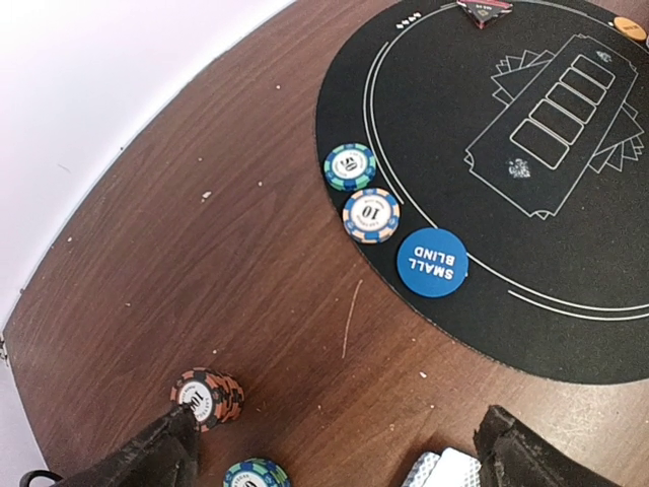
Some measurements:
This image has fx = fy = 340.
Distance of the spot at pixel x=183, y=189 from the lens? Answer in millimetres.
Depth: 309 mm.
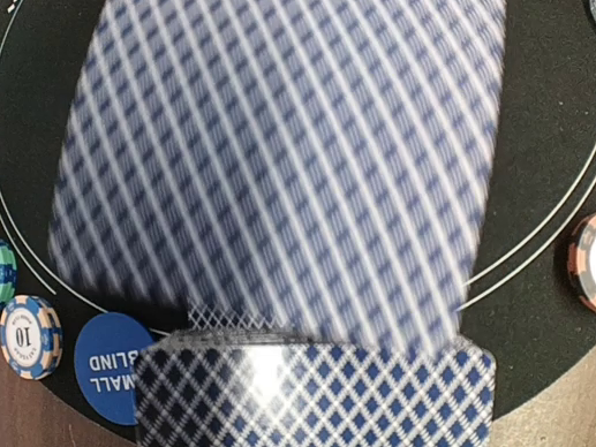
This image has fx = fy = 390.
Distance of the spot at pixel x=508, y=192 from the lens? Answer in millimetres.
Depth: 131 mm.
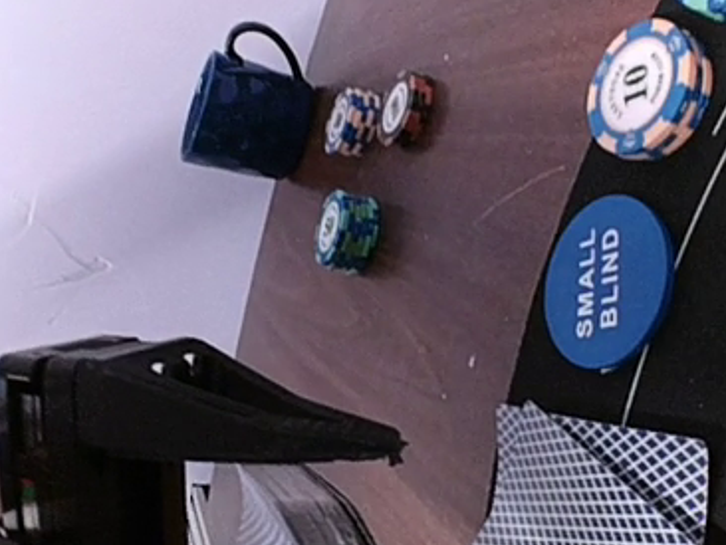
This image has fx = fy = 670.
Distance of the spot at pixel x=564, y=185 from the lens? Answer in millimetres.
Depth: 210 mm.
